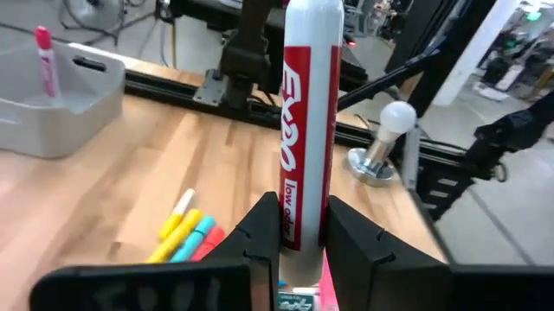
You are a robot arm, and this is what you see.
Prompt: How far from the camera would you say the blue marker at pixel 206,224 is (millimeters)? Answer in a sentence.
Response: The blue marker at pixel 206,224 sits 334 mm from the camera.

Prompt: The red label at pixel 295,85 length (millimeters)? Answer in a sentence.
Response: The estimate for the length of the red label at pixel 295,85 is 64 mm.

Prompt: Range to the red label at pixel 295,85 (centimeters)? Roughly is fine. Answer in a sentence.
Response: The distance from the camera to the red label at pixel 295,85 is 8 cm.

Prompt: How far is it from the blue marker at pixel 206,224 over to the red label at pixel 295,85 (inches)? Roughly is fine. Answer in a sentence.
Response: A straight line from the blue marker at pixel 206,224 to the red label at pixel 295,85 would be 11 in long.

